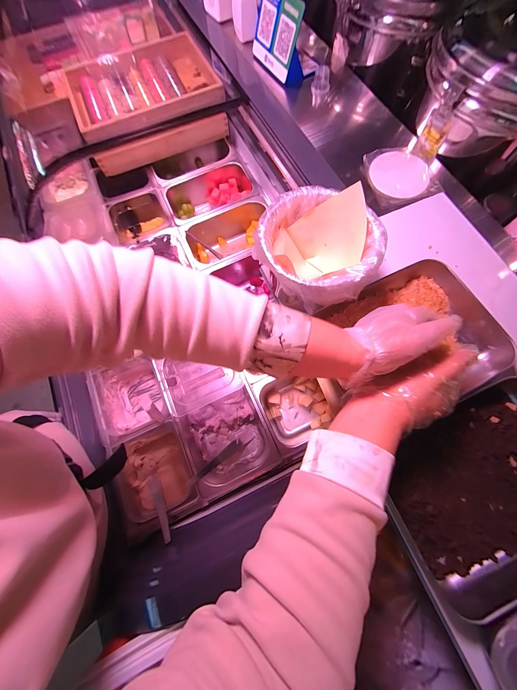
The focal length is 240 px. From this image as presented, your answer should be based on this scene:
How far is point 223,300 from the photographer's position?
0.225 m

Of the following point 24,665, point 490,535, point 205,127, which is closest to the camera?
point 24,665

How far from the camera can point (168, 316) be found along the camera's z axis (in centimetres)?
21.4

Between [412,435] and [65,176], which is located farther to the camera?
[65,176]

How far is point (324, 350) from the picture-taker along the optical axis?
0.236m

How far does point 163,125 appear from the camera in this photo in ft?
1.947

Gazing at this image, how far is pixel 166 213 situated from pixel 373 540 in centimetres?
81.2

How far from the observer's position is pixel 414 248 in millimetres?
453

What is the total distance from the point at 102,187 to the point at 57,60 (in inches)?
19.70

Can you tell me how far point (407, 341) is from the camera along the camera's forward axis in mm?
235

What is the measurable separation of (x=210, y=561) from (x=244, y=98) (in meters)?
0.975

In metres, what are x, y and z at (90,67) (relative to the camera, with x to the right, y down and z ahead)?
(-0.491, -0.813, 0.717)

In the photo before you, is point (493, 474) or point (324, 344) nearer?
point (324, 344)

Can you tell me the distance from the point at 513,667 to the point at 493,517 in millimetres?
129

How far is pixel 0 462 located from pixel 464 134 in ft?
2.964

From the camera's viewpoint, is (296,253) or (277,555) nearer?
(277,555)

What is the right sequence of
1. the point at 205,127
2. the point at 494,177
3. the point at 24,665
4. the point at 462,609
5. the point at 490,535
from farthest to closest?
the point at 205,127 → the point at 494,177 → the point at 490,535 → the point at 462,609 → the point at 24,665

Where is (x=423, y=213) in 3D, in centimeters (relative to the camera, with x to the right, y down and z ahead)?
(32.2, -25.7, 47.8)

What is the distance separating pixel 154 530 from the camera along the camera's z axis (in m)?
0.478

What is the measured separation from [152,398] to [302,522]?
1.730 feet

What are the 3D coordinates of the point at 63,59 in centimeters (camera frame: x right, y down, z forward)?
(-64.7, -94.7, 81.3)

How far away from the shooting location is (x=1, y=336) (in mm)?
148

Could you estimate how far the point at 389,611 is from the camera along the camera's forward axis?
40.4 centimetres
